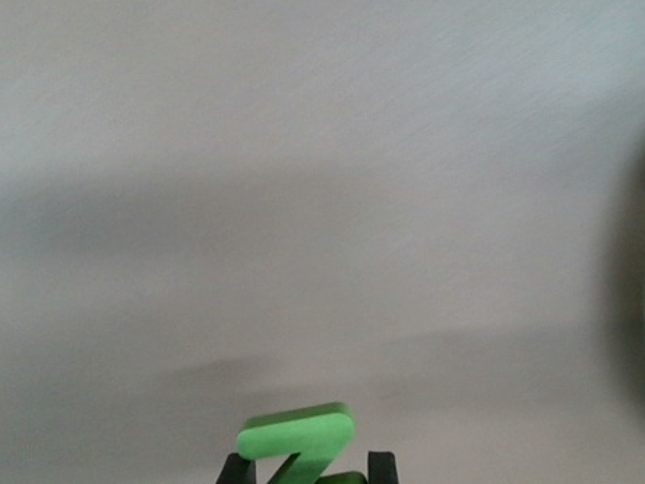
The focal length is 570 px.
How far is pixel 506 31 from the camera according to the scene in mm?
201

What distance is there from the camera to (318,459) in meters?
0.144

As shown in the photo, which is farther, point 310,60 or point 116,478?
point 116,478

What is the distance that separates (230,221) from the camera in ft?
0.699

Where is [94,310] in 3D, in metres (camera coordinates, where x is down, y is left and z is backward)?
(0.027, 0.087, -0.219)

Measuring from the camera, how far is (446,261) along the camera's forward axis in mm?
215

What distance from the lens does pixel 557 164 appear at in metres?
0.208

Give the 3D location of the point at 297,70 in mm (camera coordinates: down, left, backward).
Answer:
(-60, 9, -204)

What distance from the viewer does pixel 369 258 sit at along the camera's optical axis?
21.5 cm

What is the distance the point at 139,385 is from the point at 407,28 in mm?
168

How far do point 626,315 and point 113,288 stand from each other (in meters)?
0.201

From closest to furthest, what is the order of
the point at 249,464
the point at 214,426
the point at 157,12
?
the point at 249,464
the point at 157,12
the point at 214,426

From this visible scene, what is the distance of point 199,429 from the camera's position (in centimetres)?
22.8

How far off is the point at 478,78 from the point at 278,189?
0.082 m

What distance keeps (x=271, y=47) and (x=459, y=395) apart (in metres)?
0.151

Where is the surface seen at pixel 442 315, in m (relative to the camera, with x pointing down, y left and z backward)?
(0.029, -0.047, -0.219)

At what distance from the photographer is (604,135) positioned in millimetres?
206

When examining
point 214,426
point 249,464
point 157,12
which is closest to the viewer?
point 249,464

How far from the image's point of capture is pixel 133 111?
206 mm

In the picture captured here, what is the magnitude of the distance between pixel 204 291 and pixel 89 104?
7.8 cm

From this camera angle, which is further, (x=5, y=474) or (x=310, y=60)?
(x=5, y=474)

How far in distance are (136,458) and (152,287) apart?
0.242 feet
